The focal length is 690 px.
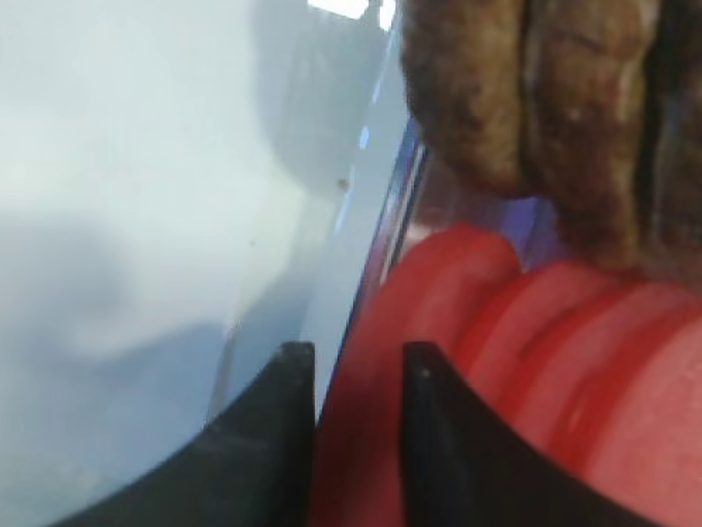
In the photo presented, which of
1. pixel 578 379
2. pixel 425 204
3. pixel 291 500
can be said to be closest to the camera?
pixel 291 500

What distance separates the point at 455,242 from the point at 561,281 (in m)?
0.02

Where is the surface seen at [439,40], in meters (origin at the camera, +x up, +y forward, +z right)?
(0.032, 0.097, 0.013)

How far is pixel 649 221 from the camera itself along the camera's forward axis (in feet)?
0.40

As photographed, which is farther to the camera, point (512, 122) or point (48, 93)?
point (48, 93)

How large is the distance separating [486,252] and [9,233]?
0.364ft

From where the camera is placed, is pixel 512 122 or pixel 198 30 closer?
pixel 512 122

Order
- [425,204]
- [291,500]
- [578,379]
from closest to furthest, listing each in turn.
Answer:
[291,500] → [578,379] → [425,204]

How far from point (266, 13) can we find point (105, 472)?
118 mm

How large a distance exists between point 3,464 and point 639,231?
6.10 inches

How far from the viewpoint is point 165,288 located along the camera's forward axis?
0.17m

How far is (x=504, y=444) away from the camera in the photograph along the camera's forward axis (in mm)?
83

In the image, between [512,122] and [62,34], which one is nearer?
[512,122]

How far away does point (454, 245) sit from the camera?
13.7 cm

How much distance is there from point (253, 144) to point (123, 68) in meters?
0.03

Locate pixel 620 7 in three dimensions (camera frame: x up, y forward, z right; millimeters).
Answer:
(36, 97, 38)

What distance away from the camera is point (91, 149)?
0.16 meters

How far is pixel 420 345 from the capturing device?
11.8cm

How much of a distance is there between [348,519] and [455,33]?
0.08 meters

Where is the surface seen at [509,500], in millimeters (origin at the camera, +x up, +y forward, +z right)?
(-24, 69, 16)

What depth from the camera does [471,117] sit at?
10.2 cm

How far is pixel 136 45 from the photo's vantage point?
0.524 feet

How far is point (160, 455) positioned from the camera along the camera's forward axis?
173 mm
